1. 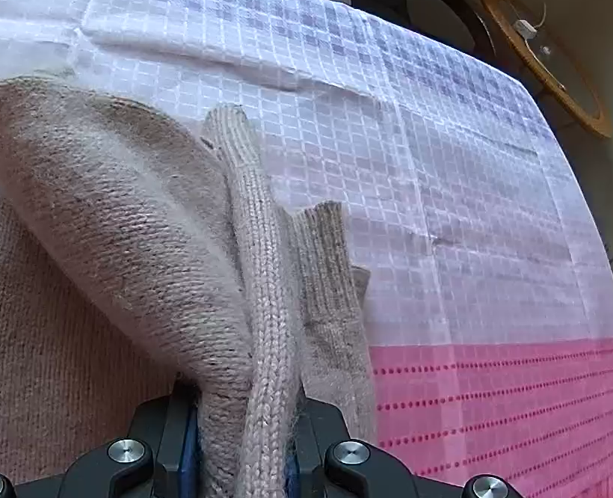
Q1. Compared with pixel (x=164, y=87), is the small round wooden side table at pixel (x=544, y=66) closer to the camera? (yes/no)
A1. no

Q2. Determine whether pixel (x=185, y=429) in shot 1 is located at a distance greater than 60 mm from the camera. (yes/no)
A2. yes

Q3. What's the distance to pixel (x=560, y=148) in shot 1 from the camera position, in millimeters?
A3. 505 mm

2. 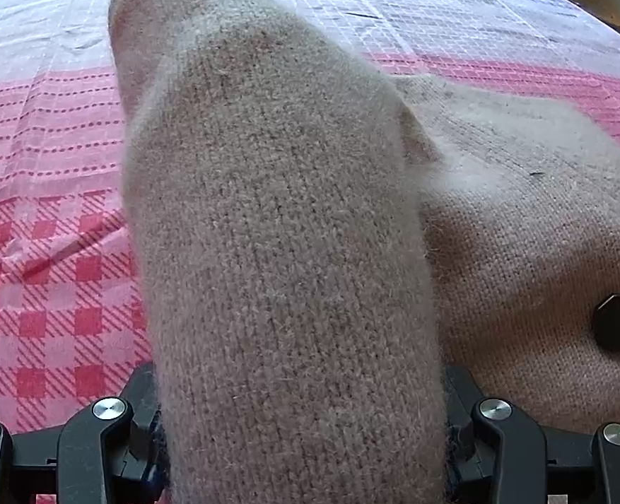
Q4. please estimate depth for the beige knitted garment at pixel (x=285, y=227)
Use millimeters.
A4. 86 mm

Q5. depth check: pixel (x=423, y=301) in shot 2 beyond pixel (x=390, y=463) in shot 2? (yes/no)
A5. yes

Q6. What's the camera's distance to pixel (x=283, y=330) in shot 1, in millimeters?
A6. 101 mm

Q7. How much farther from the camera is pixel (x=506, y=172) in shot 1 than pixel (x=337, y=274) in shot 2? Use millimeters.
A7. 315 mm

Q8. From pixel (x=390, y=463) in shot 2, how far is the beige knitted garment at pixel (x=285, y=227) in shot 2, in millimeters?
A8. 50 mm

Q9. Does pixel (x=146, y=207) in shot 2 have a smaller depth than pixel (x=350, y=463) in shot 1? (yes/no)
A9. no

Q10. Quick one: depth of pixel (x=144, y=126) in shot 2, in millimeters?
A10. 105 mm

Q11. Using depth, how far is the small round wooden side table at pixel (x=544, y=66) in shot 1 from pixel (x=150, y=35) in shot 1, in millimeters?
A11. 1014 mm

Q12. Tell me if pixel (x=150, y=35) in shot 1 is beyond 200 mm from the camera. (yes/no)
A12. yes

